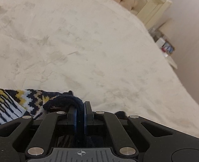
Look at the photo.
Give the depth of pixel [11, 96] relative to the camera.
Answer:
About 26.7cm.
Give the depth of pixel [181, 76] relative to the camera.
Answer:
About 195.6cm.
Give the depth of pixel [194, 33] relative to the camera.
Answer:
About 177.5cm.
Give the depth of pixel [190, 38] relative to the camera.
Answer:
About 182.2cm.
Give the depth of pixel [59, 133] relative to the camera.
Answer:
About 9.2cm.
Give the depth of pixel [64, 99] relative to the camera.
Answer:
About 12.6cm.
